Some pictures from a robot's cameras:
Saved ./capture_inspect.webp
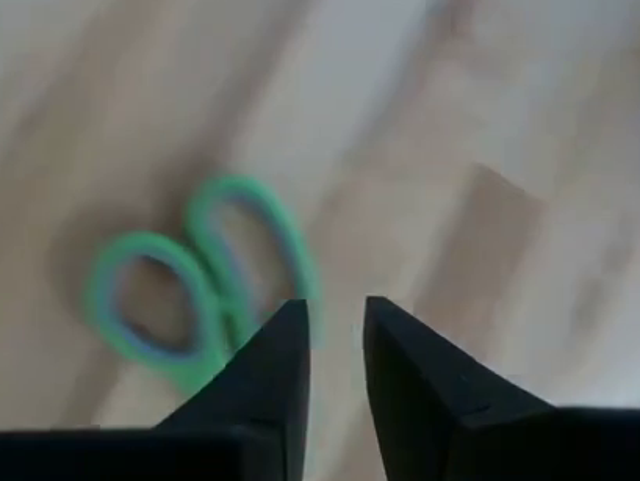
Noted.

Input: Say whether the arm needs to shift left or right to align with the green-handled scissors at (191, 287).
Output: Left
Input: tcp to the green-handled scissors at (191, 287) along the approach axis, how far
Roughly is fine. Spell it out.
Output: Two inches
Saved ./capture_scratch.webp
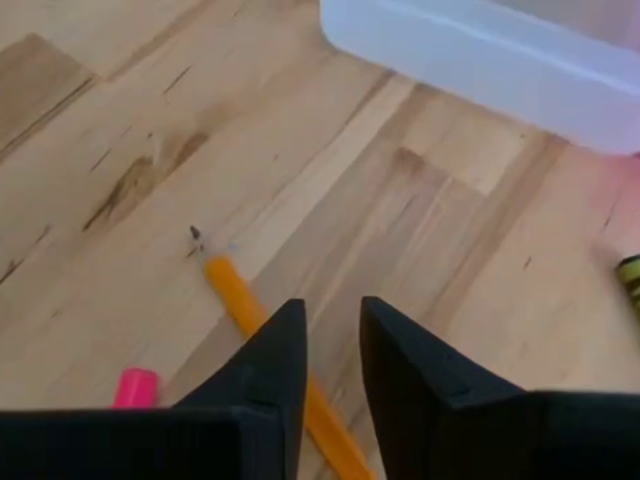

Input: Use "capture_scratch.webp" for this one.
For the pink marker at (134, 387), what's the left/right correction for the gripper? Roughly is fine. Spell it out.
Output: Left by two inches
